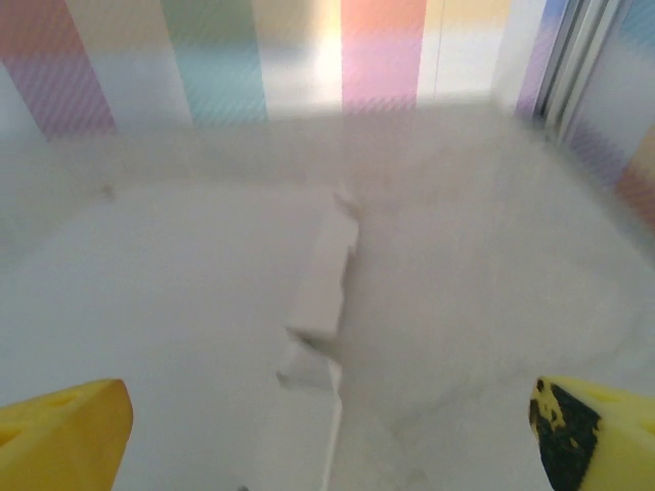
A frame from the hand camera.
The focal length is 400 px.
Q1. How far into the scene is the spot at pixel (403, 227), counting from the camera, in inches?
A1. 12.5

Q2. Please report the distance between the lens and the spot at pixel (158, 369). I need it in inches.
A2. 9.3

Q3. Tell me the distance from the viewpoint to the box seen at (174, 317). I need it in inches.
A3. 10.4

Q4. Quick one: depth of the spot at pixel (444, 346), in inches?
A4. 9.5

